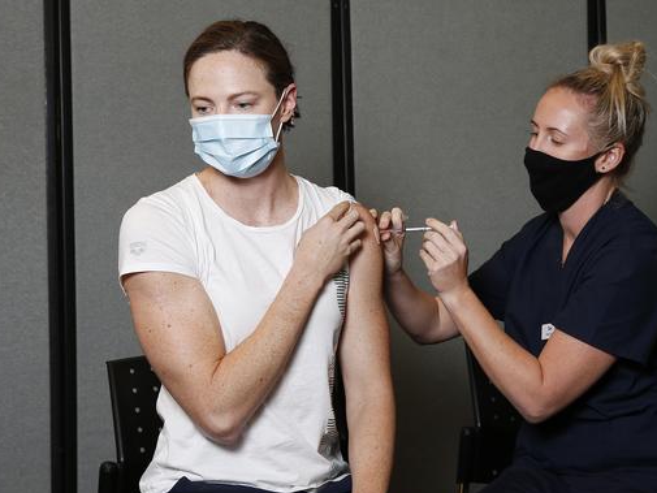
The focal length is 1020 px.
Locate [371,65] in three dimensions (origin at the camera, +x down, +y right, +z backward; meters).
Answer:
(-0.57, 0.14, -3.23)

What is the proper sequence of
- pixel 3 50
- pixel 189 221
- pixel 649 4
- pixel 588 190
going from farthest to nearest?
pixel 649 4 → pixel 3 50 → pixel 588 190 → pixel 189 221

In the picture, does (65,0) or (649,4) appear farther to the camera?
(649,4)

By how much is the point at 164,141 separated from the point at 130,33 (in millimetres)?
325

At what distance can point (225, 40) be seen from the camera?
1668 millimetres

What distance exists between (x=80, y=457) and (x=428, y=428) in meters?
1.09

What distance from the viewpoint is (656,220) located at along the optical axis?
11.6 feet

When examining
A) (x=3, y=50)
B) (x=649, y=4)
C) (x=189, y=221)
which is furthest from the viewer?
(x=649, y=4)

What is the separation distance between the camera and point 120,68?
9.89 feet

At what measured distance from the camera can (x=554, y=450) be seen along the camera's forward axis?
190 centimetres

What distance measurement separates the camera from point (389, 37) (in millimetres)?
3246

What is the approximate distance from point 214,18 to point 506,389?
172 cm

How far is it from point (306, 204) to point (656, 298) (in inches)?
25.9

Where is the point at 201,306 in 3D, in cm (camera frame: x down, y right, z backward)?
(9, -19, -156)

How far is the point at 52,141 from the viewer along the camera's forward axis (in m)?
2.97

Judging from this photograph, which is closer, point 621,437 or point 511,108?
point 621,437

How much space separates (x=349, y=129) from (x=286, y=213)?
1474mm

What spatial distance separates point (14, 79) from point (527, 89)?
1.61 m

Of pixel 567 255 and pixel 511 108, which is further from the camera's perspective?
pixel 511 108

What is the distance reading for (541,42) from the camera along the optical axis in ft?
11.1

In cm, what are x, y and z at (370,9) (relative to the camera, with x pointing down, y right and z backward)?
(-74, 13, -322)

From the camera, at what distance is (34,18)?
2955 mm

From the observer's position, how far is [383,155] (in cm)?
324
